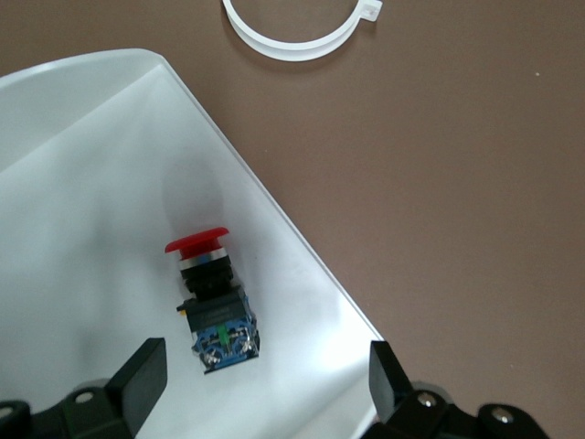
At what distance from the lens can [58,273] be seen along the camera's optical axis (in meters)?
0.223

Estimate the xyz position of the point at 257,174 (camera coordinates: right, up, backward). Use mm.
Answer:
(-40, 50, -381)

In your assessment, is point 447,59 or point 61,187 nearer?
point 61,187

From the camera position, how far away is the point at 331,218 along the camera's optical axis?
380mm

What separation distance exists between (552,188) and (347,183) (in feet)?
0.754

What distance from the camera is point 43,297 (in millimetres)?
221

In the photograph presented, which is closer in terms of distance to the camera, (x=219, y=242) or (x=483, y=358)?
(x=219, y=242)

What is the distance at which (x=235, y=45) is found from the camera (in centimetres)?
38.9

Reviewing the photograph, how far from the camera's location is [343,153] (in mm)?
385

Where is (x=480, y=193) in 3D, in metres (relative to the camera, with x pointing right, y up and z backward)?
(0.204, 0.030, -0.387)

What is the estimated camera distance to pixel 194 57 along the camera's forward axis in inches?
15.23

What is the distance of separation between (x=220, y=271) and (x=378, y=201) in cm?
22.9

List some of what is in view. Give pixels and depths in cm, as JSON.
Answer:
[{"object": "button", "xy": [213, 301], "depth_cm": 20.0}]

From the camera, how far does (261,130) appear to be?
0.384m

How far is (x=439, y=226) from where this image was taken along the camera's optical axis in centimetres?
38.3

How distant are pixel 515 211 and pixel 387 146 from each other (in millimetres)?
159

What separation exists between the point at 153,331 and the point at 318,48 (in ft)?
1.042
